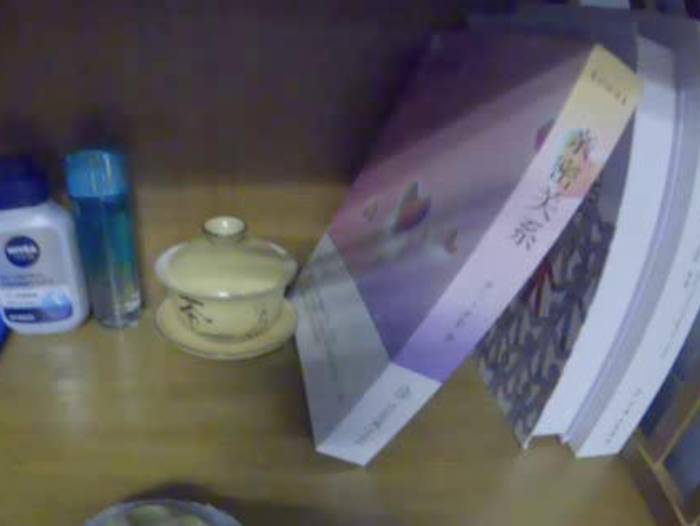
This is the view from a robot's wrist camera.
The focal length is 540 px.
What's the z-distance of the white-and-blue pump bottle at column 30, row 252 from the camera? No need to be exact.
approximately 27 centimeters
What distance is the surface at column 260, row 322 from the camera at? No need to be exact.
approximately 30 centimeters
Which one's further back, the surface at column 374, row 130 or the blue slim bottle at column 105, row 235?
the surface at column 374, row 130
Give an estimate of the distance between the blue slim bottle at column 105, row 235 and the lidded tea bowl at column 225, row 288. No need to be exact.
approximately 9 centimeters
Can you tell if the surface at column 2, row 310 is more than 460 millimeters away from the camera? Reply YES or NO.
NO
